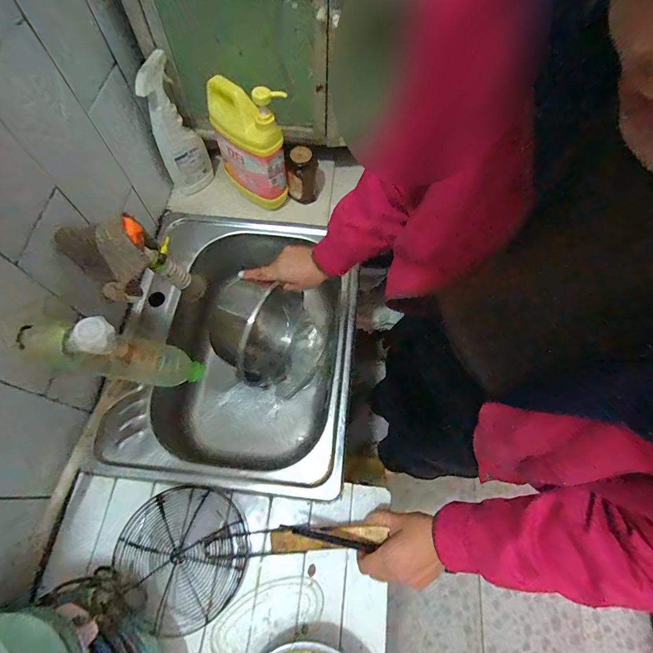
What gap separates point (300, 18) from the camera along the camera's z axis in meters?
0.56

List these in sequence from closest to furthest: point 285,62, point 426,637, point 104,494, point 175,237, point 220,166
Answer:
point 104,494, point 285,62, point 175,237, point 220,166, point 426,637

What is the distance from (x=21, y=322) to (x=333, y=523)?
502 millimetres

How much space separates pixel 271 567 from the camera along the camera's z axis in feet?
1.73

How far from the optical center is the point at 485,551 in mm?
394

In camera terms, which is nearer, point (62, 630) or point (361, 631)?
point (62, 630)

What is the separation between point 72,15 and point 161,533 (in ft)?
2.29

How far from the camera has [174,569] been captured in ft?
1.68

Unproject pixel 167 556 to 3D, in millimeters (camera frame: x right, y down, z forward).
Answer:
(-221, 319, 513)

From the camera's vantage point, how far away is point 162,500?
52.1 centimetres

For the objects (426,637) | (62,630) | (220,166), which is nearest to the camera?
(62,630)

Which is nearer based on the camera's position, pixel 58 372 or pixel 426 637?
pixel 58 372

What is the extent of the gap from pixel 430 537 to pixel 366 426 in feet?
2.88

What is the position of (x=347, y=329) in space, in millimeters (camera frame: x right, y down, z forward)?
(38, 5, 669)

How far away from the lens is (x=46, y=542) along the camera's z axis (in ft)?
1.64

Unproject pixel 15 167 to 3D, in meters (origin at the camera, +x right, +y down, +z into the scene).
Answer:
(-0.361, -0.185, 0.429)

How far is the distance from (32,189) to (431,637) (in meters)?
1.47

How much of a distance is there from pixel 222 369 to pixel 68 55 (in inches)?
21.80

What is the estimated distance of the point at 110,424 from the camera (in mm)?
592

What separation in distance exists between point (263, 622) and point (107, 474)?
1.026ft

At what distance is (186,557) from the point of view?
521 mm

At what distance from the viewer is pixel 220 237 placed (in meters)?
0.76

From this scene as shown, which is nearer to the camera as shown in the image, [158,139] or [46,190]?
[46,190]
